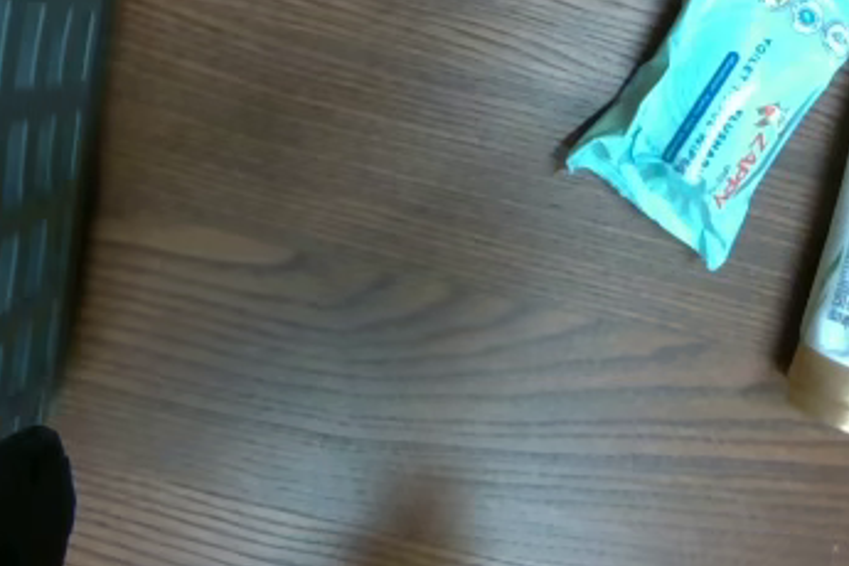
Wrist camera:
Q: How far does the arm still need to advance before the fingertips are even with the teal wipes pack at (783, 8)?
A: 23.3cm
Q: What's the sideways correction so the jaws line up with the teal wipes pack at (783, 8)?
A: right by 11.6cm
